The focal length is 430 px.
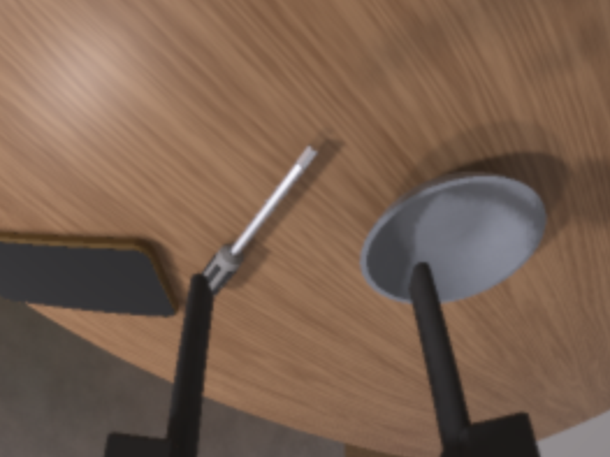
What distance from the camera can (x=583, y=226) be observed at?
22.8 cm

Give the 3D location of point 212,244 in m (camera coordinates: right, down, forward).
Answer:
(-0.050, 0.009, 0.228)

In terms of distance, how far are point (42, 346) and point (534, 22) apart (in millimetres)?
682

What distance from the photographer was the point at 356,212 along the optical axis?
0.21 metres

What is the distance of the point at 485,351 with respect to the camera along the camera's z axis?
34.3 centimetres

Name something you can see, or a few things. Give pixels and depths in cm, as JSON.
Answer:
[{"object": "phone", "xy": [73, 272], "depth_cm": 23.9}, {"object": "bowl", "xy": [453, 235], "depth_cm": 22.0}, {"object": "screwdriver", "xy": [230, 251], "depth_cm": 21.9}]

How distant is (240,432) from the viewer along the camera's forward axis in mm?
788

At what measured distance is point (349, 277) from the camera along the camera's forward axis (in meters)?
0.25

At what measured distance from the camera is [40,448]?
46.9 centimetres

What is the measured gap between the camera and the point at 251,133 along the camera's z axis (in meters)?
0.17

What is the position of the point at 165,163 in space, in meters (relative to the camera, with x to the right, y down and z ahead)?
(-0.063, -0.028, 0.187)

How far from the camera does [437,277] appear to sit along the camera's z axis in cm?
23.1
